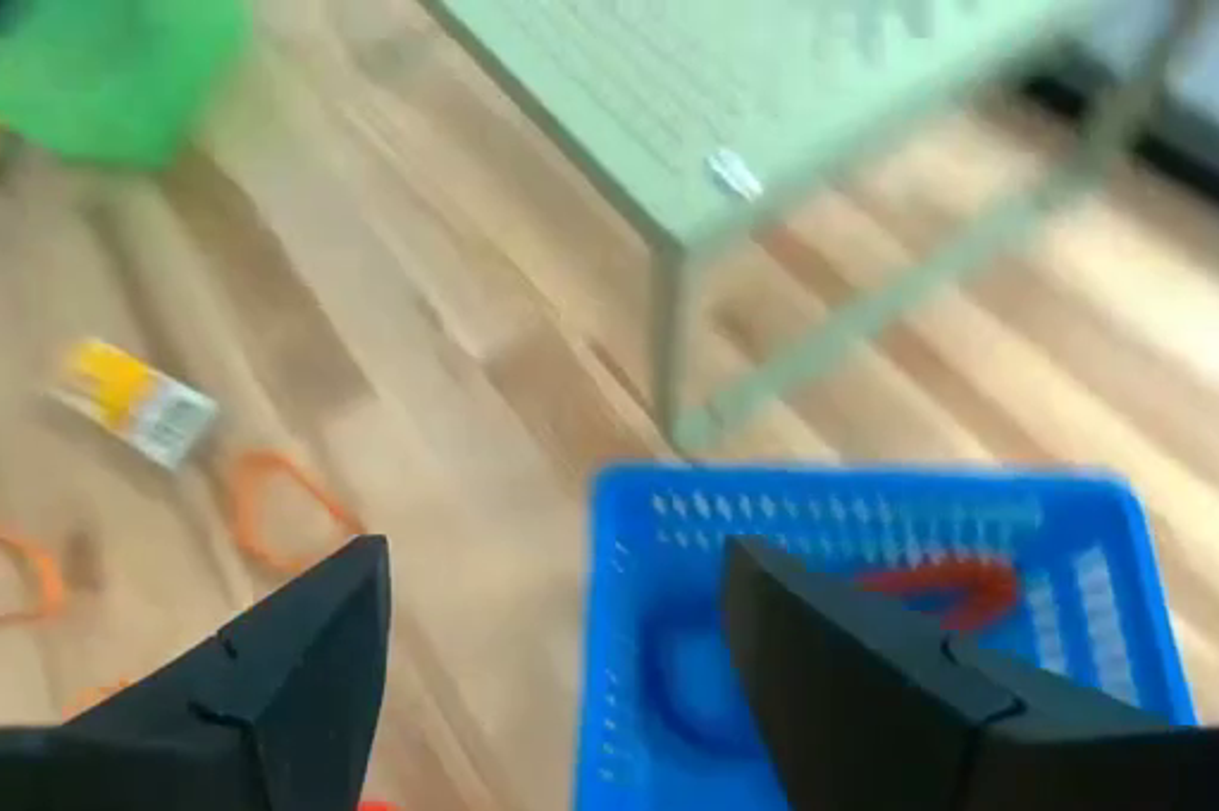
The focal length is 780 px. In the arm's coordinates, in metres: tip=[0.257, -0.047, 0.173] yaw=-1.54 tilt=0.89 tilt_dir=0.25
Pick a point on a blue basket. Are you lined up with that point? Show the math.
Blue basket: at (669, 802)
Spot straight below the gripper: (663, 730)
Gap right in the picture ≈ 0.000 m
Gap up in the picture ≈ -0.023 m
Picture right, in the arm's axes = (cos(yaw), sin(yaw)) = (cos(-1.54), sin(-1.54)) = (0.031, -1.000)
Picture up, in the arm's axes = (-sin(yaw), cos(yaw)) = (1.000, 0.031)
Move = gap right × picture right + gap up × picture up = 0.000 × (0.031, -1.000) + (-0.023) × (1.000, 0.031) = (-0.023, -0.001) m
Target = tip + move = (0.257, -0.047) + (-0.023, -0.001) = (0.234, -0.048) m
Distance to move = √((-0.023)² + (-0.001)²) = 0.023 m
Lined up (within 0.02 m)? 0.023 ≥ 0.02, so no
